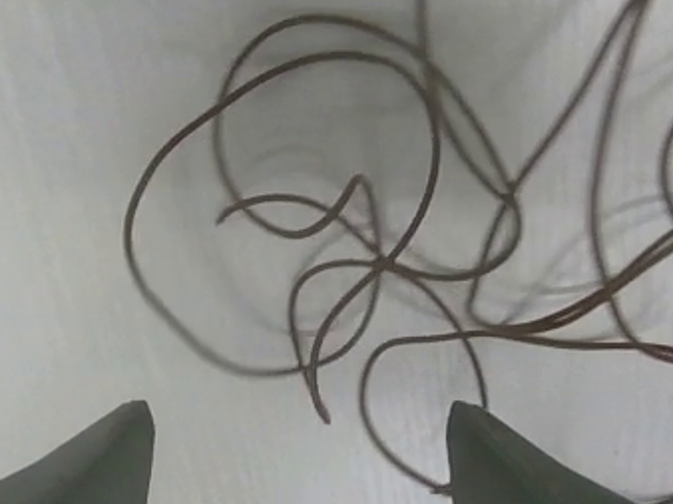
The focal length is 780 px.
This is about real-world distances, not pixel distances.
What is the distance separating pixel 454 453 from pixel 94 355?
12.1 cm

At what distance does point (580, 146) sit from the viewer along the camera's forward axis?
189 millimetres

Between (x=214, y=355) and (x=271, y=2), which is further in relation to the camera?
(x=214, y=355)

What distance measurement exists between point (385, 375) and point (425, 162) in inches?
2.41

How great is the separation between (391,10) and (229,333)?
0.307ft

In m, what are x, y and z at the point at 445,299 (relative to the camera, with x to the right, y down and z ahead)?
(0.028, 0.013, 0.206)

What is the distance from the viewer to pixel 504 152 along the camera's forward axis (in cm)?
19.1

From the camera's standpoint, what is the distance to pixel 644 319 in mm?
204

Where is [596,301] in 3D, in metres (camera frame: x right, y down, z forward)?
(0.067, 0.013, 0.203)

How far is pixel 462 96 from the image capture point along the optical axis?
0.614 feet

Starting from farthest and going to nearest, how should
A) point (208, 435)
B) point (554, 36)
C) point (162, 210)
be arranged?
point (208, 435), point (162, 210), point (554, 36)

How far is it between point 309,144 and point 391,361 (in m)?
0.06

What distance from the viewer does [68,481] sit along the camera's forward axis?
3.85 inches

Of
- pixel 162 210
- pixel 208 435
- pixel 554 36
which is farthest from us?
pixel 208 435

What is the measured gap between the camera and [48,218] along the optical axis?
0.21 m

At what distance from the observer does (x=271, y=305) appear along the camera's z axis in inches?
8.32

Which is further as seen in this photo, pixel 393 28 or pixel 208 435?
pixel 208 435

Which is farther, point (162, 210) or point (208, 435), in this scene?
point (208, 435)

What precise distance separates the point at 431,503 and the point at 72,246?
13.0cm

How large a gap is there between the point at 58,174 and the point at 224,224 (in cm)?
4.5

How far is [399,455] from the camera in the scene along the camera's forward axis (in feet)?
0.74

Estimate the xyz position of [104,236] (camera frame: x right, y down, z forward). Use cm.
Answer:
(-6.2, -0.4, 20.8)

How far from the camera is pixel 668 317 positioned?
203 millimetres
